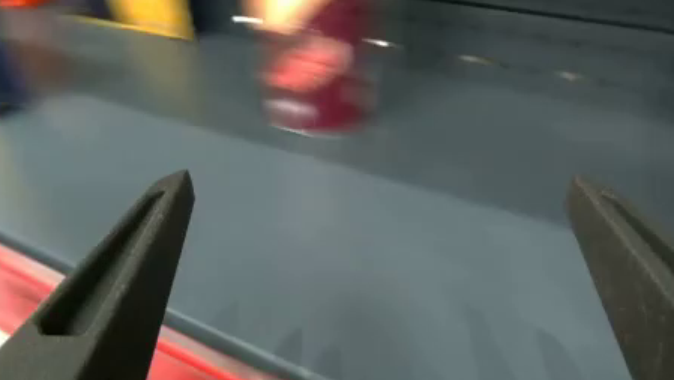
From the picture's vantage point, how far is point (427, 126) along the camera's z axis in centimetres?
30.9

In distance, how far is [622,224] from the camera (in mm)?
101

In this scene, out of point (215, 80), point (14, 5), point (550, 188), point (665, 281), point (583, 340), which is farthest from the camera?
point (14, 5)

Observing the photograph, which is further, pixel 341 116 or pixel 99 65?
pixel 99 65

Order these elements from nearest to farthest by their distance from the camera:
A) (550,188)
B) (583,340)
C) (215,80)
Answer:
(583,340)
(550,188)
(215,80)

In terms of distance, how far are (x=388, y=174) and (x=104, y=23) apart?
32.6cm

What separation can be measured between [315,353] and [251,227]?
0.077m

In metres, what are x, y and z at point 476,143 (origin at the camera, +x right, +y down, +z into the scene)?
(0.084, -0.028, 0.295)

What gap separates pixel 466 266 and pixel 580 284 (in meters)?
0.051

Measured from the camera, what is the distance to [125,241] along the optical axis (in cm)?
9.7

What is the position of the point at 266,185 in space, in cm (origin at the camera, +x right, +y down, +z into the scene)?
(-3.8, -0.2, 26.9)

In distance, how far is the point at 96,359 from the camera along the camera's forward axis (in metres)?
0.073

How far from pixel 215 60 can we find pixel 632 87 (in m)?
0.306

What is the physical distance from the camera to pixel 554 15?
391 millimetres

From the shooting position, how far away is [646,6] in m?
0.354

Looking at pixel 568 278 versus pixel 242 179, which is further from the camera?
pixel 242 179

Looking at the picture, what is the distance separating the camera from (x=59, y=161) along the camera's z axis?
286 mm

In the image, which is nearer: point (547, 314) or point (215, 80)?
point (547, 314)

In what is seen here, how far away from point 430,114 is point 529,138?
6.3cm

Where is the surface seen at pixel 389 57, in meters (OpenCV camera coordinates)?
(0.040, -0.101, 0.377)

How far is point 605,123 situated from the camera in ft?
1.009

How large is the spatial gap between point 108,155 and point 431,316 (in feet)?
0.674

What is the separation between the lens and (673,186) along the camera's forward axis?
26.3 cm
